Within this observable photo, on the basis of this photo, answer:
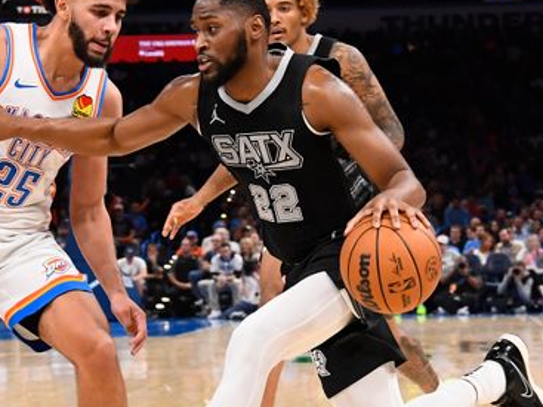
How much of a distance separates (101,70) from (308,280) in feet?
3.91

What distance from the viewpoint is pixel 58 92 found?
470 centimetres

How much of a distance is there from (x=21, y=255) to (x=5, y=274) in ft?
0.32

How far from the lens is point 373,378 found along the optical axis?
442 centimetres

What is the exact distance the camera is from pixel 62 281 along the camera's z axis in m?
4.53

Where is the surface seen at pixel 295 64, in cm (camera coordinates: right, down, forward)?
(7, -44, 432)

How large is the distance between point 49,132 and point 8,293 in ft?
1.85

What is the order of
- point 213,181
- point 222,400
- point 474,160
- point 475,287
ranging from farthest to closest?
point 474,160 → point 475,287 → point 213,181 → point 222,400

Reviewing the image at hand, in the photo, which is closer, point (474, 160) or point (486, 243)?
point (486, 243)

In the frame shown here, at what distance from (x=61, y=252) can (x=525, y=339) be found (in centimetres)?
968

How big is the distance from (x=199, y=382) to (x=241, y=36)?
5.97m

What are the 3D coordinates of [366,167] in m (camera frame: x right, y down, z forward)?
(0.29, -0.11, 4.17)

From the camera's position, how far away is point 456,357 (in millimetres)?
11535

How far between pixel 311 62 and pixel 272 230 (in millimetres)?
593

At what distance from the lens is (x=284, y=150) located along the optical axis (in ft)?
14.1

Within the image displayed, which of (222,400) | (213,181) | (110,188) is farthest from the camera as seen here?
(110,188)

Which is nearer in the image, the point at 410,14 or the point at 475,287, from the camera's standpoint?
the point at 475,287

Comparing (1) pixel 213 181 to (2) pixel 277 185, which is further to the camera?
(1) pixel 213 181

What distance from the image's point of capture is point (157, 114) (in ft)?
14.6

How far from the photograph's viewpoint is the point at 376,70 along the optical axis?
1175 inches

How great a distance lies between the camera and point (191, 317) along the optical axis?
19.5 meters

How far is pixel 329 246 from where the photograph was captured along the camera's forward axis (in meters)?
4.44

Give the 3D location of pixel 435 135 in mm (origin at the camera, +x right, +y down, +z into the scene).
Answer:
(3409, -1415, 28486)
